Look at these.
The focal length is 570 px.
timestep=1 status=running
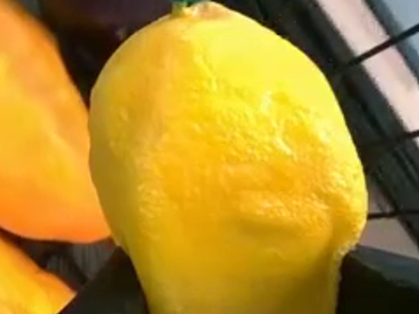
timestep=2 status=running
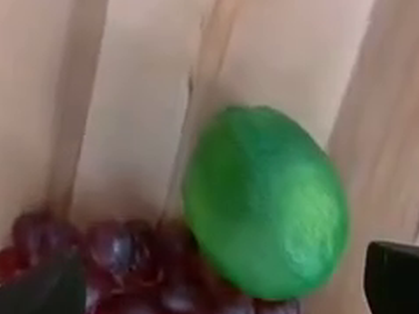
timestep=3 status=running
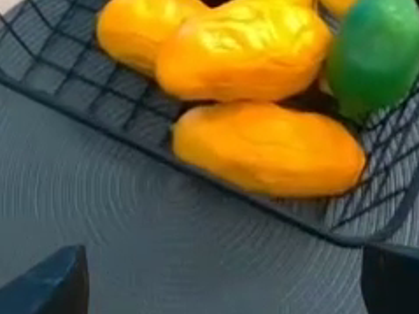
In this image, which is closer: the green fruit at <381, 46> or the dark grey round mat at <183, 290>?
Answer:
green fruit
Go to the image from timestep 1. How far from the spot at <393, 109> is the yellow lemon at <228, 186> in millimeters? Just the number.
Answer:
188
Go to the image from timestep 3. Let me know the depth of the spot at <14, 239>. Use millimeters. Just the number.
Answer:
366
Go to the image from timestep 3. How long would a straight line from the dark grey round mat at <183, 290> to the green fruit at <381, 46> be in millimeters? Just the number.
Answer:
182
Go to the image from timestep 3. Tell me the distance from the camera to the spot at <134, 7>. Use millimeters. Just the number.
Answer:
365
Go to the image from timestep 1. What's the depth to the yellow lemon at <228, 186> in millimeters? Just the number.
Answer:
84
